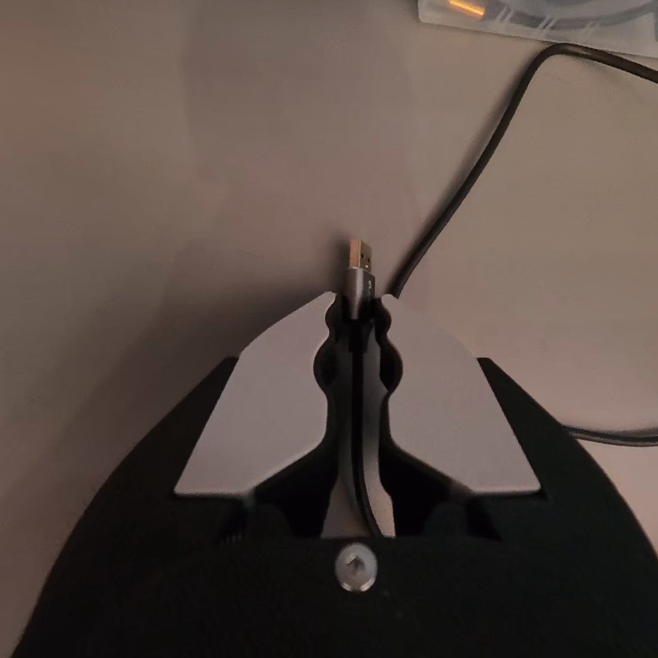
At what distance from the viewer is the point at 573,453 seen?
6.7 centimetres

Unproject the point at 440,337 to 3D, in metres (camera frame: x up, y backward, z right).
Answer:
(-0.002, -0.101, 0.033)

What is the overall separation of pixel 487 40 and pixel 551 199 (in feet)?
0.280

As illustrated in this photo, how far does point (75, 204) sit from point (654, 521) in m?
0.281

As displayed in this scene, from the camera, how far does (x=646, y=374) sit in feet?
0.532

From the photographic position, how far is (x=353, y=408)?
141 millimetres

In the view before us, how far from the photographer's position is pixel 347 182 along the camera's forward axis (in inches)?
6.00

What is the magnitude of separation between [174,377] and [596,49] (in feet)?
0.833

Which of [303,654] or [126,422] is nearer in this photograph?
[303,654]

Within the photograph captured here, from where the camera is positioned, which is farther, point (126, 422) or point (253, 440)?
point (126, 422)

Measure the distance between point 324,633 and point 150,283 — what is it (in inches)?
5.02

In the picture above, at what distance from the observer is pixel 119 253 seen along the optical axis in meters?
0.140

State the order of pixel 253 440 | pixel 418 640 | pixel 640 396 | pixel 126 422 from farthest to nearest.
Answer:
pixel 640 396 > pixel 126 422 > pixel 253 440 > pixel 418 640

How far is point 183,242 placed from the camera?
14.3cm

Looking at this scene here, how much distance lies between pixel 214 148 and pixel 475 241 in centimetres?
11.8

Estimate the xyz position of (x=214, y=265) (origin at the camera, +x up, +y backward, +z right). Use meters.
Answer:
(0.025, -0.143, -0.044)

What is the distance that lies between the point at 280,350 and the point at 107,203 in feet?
0.315

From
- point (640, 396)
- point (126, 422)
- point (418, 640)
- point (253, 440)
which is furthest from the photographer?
point (640, 396)

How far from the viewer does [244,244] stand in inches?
5.72

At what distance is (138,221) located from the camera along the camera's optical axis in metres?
0.141

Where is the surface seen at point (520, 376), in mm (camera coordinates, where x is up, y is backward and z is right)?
(-21, -155, 87)

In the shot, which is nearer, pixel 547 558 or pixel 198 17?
pixel 547 558

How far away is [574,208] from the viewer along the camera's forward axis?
0.165 meters
